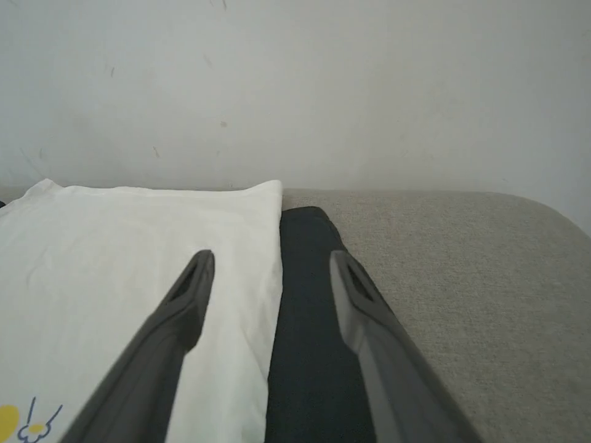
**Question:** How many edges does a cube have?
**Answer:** Twelve edges

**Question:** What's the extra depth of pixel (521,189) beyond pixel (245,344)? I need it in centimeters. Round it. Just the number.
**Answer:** 30

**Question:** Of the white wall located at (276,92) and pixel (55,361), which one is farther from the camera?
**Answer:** white wall located at (276,92)

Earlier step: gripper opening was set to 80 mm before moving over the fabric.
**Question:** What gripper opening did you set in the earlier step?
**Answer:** The gripper opening was set to 80 mm.

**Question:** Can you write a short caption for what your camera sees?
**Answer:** A gripper hovers over white and black cloths laid on a grey fabric surface beside a pale wall.

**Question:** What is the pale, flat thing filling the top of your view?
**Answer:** A wall

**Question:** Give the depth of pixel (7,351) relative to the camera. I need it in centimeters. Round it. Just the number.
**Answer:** 19

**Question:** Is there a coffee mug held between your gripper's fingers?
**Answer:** No, there is no mug between the fingers.

